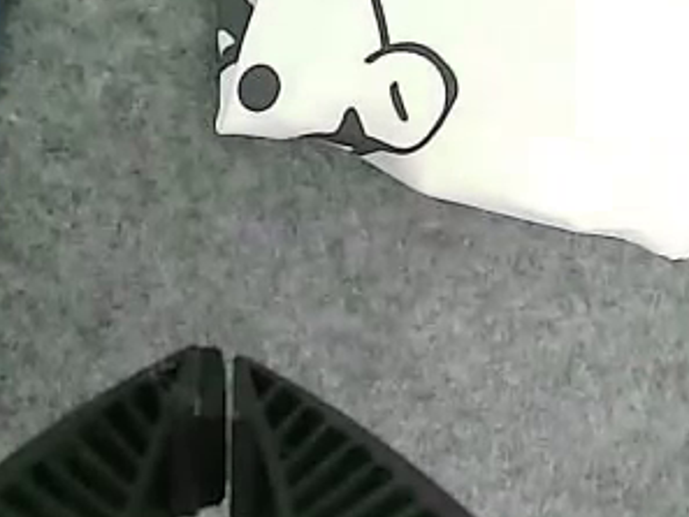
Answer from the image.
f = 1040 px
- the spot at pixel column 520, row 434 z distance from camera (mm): 307
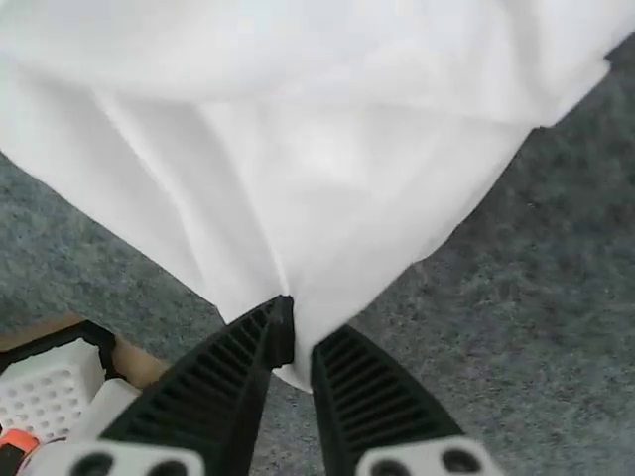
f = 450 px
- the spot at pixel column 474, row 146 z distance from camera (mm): 137
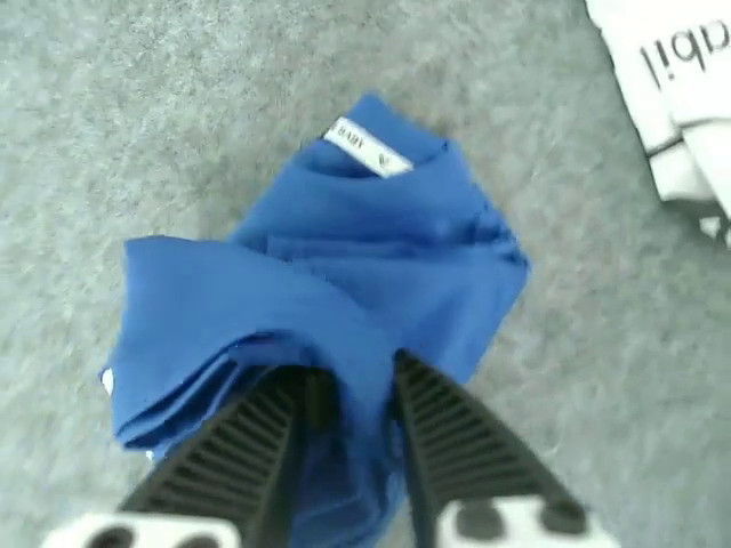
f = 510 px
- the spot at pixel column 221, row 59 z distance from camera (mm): 240
